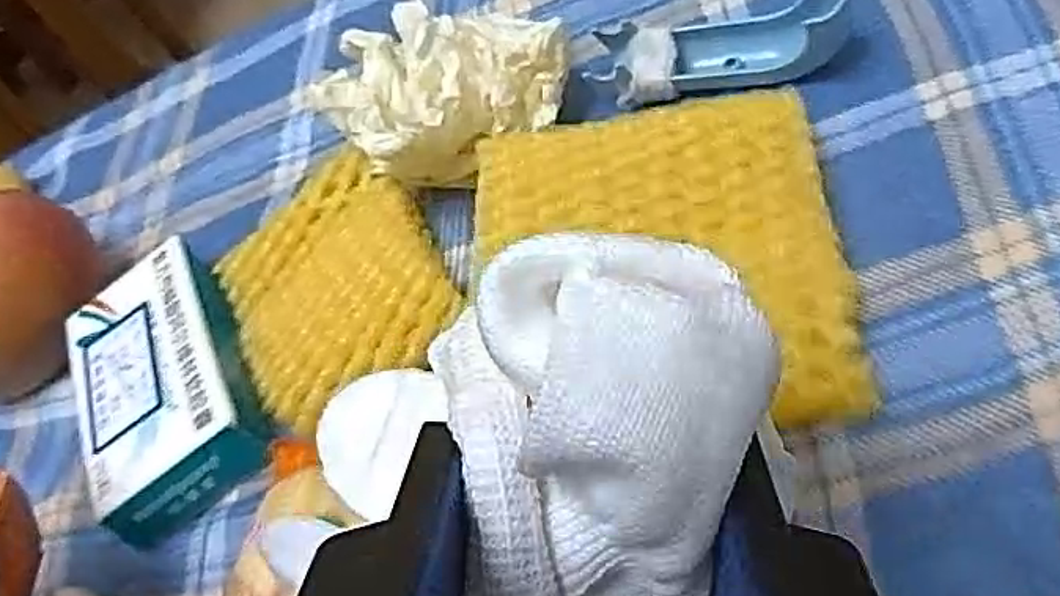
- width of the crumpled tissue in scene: 6 centimetres.
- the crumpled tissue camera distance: 25 centimetres.
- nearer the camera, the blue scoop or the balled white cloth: The balled white cloth.
